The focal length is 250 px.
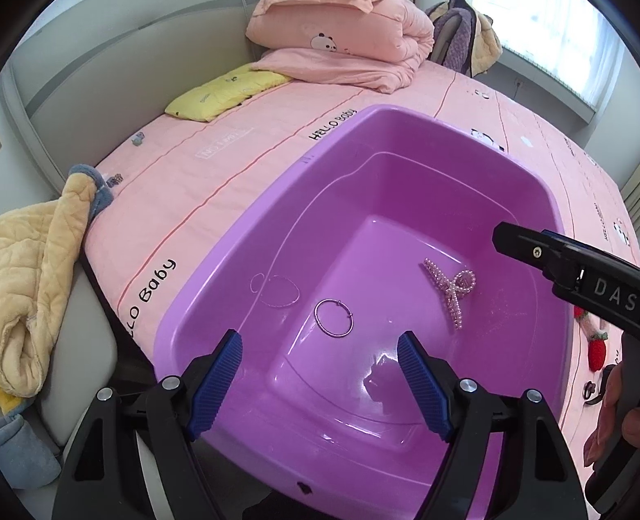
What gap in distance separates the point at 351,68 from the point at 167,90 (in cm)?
62.1

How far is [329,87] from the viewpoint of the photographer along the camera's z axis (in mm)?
695

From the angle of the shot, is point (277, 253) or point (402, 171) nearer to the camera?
point (277, 253)

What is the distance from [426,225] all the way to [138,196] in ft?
1.85

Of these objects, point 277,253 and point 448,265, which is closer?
point 277,253

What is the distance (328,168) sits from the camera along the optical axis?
0.698ft

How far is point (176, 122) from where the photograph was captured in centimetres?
58.7

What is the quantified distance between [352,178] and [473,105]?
2.939ft

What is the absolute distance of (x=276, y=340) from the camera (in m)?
0.26

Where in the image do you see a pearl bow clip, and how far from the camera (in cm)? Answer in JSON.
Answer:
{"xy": [453, 289], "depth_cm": 30.1}

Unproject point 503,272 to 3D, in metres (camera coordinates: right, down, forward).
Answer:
(0.226, 0.013, 0.247)

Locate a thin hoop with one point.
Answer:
[333,318]

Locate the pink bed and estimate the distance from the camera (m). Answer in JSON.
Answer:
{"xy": [164, 190], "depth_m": 0.430}

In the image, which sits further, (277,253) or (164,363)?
(277,253)

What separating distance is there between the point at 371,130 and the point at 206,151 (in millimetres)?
413

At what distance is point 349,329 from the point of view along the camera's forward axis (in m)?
0.30

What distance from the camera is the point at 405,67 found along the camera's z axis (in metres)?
0.70

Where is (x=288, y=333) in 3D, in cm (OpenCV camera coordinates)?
(-3.8, 8.6, 28.3)

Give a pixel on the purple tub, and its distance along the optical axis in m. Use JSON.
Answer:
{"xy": [238, 256], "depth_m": 0.148}

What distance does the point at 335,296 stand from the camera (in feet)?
1.05

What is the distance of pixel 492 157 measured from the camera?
0.740 feet
